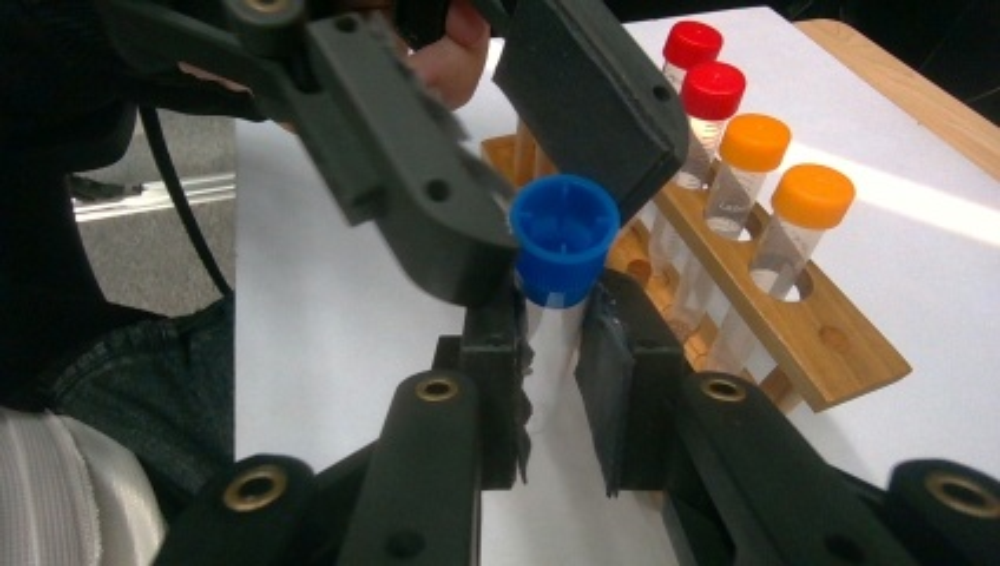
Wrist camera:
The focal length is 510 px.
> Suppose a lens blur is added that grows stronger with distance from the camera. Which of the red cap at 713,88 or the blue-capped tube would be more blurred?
The red cap.
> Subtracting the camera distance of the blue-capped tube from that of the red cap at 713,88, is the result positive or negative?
Positive.
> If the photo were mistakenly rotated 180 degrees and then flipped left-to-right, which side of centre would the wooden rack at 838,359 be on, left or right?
Right.
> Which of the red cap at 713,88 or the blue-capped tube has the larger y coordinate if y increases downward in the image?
The blue-capped tube.
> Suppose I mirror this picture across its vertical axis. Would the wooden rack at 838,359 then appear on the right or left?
Left.
